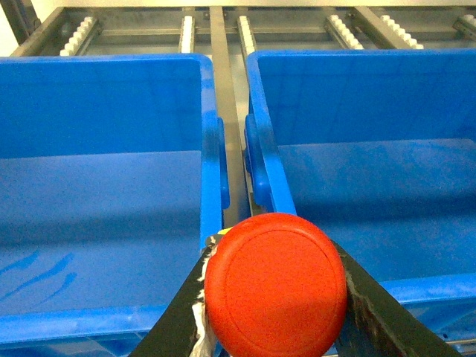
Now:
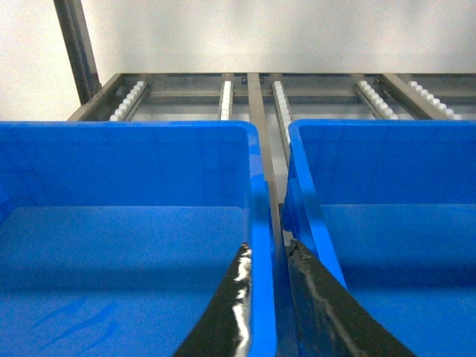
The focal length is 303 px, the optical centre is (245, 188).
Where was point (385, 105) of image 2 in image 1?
[356, 41]
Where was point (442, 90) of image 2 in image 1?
[414, 24]
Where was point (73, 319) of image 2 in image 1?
[27, 272]
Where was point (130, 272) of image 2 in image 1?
[86, 222]
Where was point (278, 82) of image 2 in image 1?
[244, 18]
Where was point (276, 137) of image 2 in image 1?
[242, 79]
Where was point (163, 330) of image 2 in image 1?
[124, 277]
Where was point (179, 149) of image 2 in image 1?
[128, 88]
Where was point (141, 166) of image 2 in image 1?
[88, 109]
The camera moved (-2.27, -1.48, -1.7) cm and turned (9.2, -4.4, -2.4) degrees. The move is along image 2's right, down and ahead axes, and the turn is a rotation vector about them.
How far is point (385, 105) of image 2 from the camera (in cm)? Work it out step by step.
In image 1: (356, 41)
Lens distortion: small
Without the rotation = (356, 41) rotated by (-9.2, 4.4, 2.4) degrees = (380, 99)
Parallax in y = 99 - 105 = -6 px, too small to triangulate
Estimated depth ~ 85.7 cm
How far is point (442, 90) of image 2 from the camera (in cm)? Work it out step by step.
In image 1: (414, 24)
Lens distortion: small
Without the rotation = (414, 24) rotated by (-9.2, 4.4, 2.4) degrees = (438, 84)
Parallax in y = 84 - 90 = -6 px, too small to triangulate
Estimated depth ~ 101.3 cm
